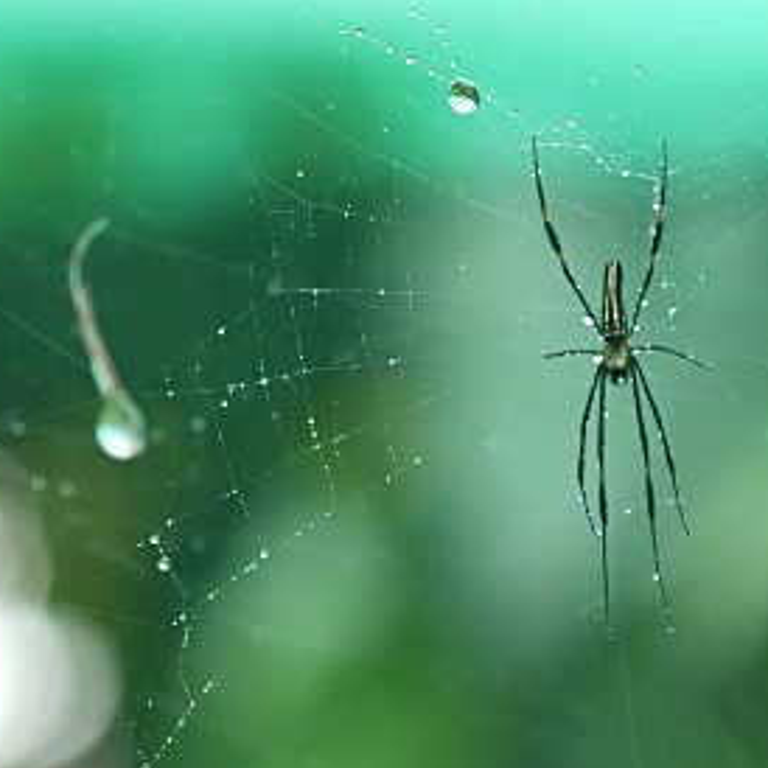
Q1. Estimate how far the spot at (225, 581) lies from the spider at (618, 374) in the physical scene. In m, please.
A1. 0.095 m.

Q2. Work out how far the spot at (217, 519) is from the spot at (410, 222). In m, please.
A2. 0.081 m.

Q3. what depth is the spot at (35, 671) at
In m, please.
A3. 0.553 m.

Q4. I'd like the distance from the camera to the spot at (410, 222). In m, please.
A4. 0.491 m.

